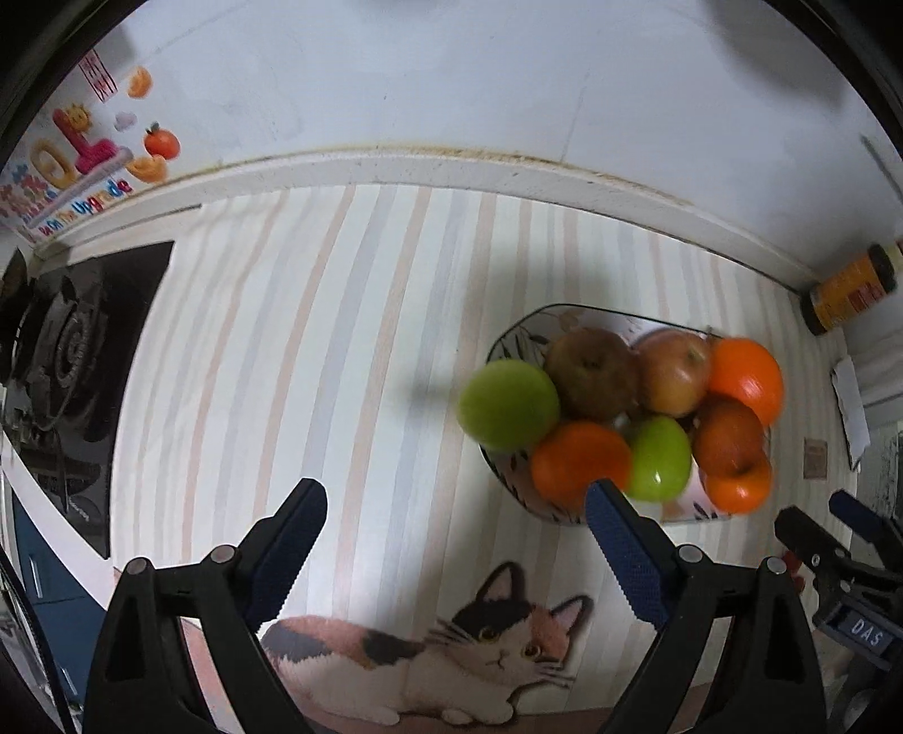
**Using only one horizontal arrow key, which one, left or right, walks a crosshair from the brown apple at <675, 360> onto the green apple at <509, 403>?**
left

**To push the brown apple at <675, 360> off the farther of the photo's left and right edges, which side of it do I poke, left or right?**
right

